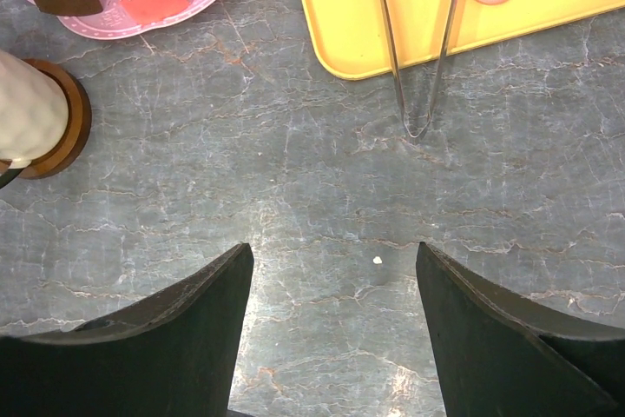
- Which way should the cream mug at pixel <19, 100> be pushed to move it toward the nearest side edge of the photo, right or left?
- left
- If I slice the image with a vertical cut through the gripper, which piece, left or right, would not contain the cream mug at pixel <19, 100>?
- right
